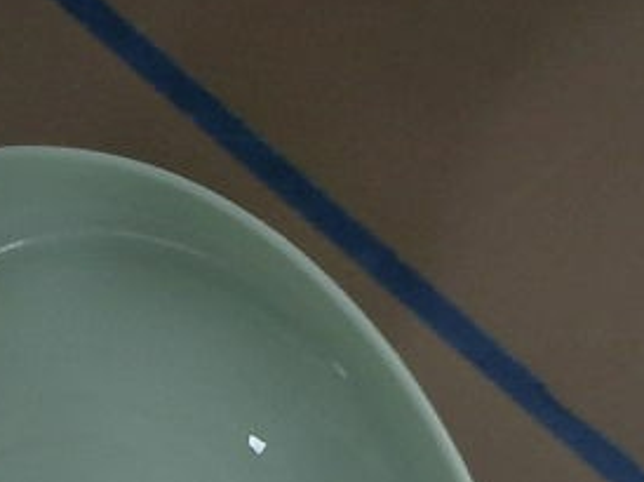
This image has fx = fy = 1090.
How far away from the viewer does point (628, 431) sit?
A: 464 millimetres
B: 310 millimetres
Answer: B
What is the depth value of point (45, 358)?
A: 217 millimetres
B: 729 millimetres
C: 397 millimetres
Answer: A
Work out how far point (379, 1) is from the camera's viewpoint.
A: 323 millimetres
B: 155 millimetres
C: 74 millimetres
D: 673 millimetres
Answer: A
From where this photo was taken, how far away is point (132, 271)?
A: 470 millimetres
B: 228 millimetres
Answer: B
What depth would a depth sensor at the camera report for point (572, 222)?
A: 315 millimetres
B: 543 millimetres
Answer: A
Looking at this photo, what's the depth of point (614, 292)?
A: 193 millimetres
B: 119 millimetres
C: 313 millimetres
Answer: C
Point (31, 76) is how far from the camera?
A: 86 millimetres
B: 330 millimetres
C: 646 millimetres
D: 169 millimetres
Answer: B
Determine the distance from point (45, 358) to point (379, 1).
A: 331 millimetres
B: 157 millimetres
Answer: B
